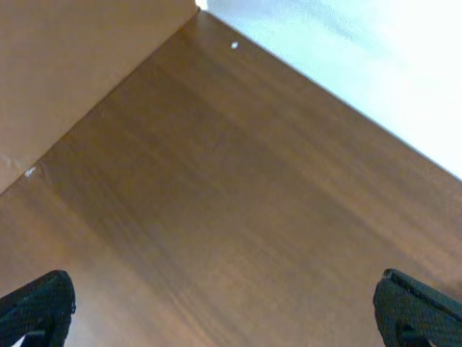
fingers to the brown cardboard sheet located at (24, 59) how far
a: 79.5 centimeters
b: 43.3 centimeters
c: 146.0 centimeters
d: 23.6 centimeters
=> b
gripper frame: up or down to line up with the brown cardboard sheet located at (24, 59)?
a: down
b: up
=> b
